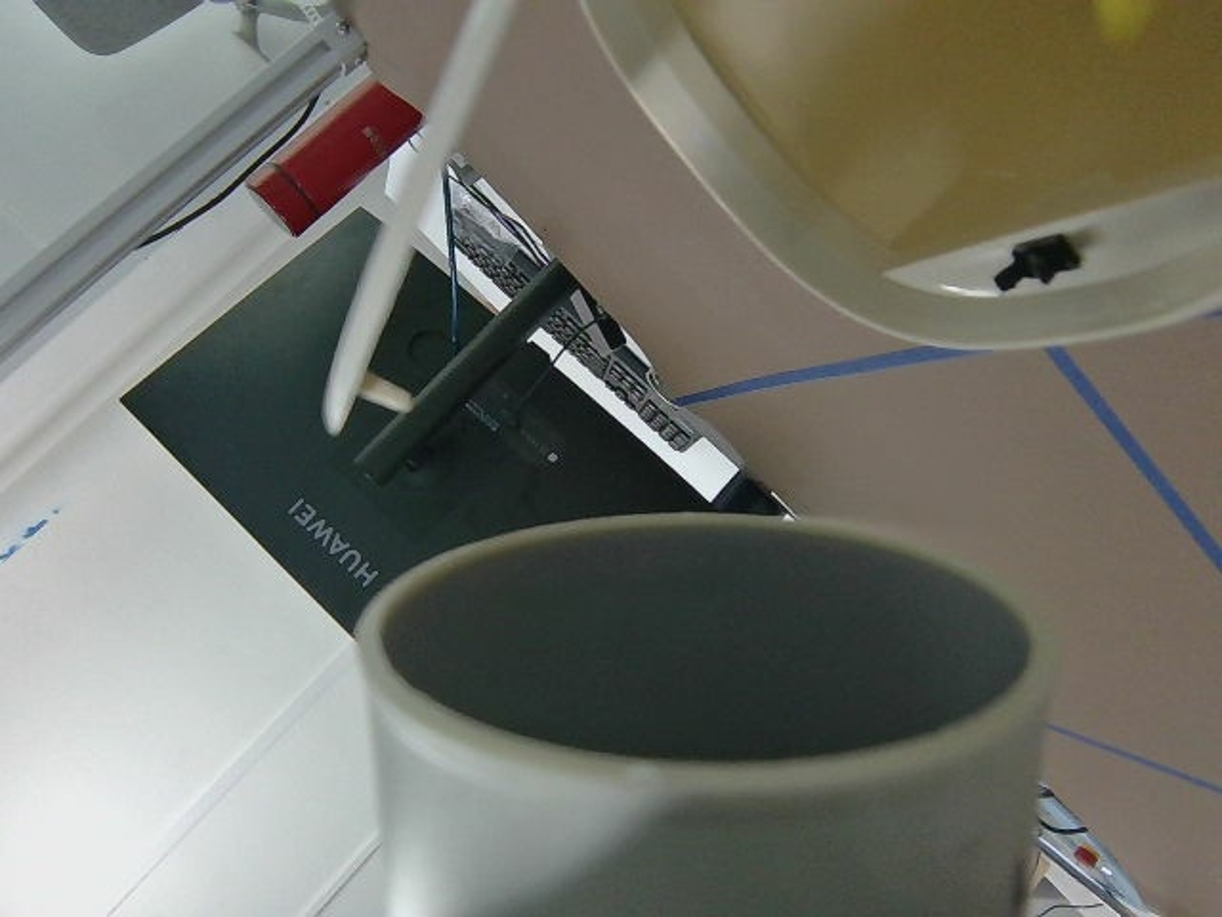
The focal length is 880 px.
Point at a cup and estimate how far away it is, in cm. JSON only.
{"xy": [707, 669], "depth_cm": 14.9}
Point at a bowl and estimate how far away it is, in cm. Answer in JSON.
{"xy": [917, 172], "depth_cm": 19.2}
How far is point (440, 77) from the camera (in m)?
0.617
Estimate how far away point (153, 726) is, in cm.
236.9
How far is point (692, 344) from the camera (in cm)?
66.4
